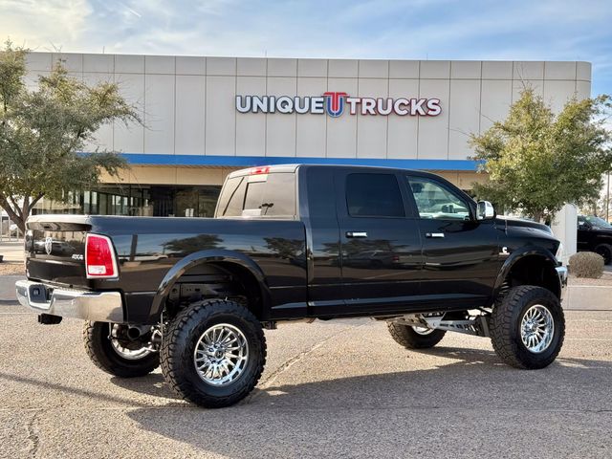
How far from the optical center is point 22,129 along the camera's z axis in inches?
794

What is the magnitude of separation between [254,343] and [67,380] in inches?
79.7

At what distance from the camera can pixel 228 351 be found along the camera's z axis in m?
5.62

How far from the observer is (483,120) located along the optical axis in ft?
98.4

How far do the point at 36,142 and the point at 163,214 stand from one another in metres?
12.5

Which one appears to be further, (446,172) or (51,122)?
(446,172)

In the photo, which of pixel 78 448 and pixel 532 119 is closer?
pixel 78 448

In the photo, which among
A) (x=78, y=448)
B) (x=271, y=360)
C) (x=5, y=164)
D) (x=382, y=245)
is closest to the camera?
(x=78, y=448)

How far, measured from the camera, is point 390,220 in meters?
6.45

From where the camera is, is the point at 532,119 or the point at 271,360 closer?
the point at 271,360

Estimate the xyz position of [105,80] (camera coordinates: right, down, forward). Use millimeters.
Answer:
(-9155, -6795, 30406)

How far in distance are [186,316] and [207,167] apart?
26.6 m

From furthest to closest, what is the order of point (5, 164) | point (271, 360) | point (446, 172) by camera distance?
point (446, 172) → point (5, 164) → point (271, 360)

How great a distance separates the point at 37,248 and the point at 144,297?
1.30 m

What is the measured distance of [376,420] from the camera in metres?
5.16

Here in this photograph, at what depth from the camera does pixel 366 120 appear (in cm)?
3014

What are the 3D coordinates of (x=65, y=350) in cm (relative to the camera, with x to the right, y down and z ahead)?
(-283, 142, 782)

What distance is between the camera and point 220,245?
5.59 m

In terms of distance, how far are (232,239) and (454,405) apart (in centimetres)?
233

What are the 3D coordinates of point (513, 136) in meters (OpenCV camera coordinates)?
(6.70, -3.00, 21.44)

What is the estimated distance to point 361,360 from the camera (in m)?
7.52

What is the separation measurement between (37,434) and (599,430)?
4.05 m

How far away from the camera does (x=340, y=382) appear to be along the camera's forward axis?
21.3 ft
